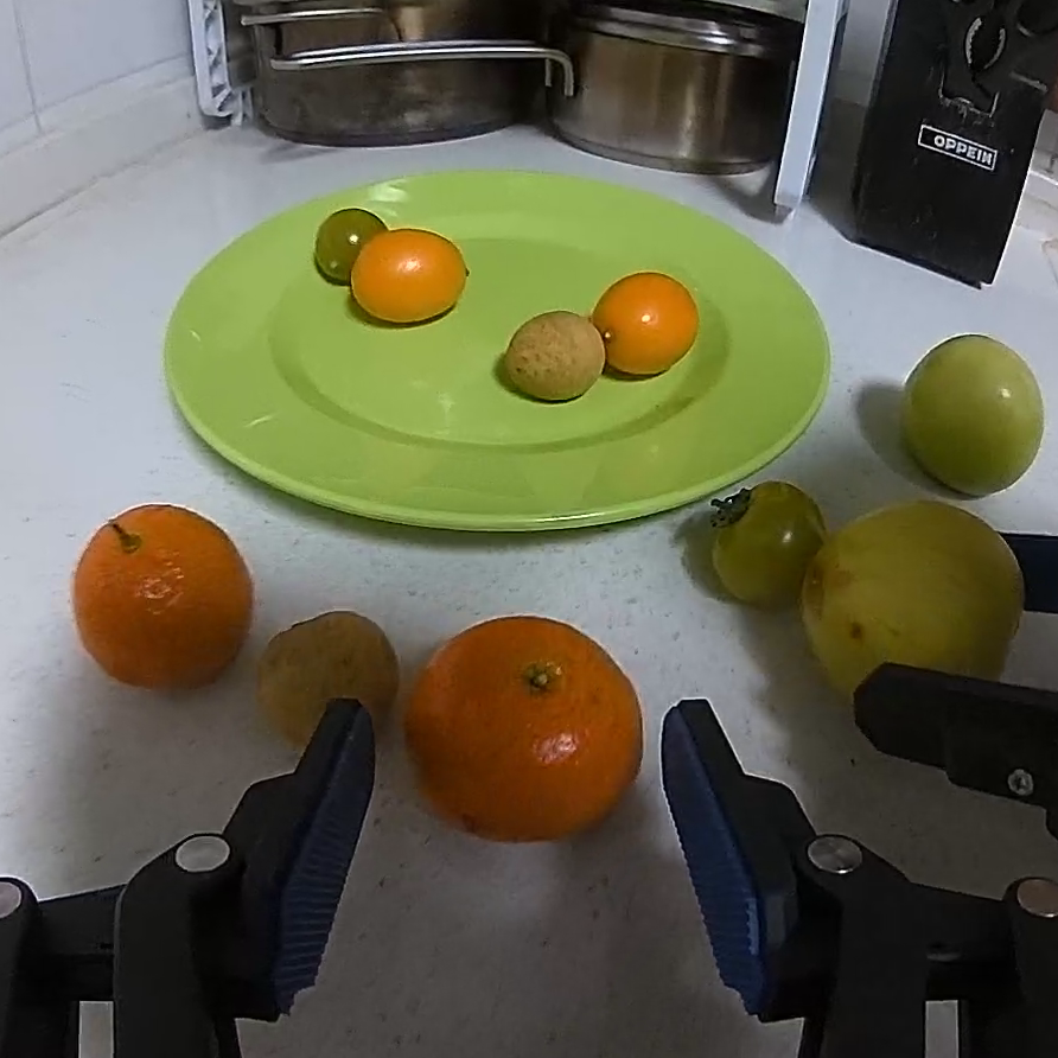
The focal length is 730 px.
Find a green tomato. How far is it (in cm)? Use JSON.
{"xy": [970, 402], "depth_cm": 18.1}
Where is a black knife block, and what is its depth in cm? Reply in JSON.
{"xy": [963, 81], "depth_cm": 25.2}
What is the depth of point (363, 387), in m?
0.22
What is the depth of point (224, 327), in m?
0.22
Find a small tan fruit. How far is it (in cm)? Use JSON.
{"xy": [555, 358], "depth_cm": 20.0}
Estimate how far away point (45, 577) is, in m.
0.17
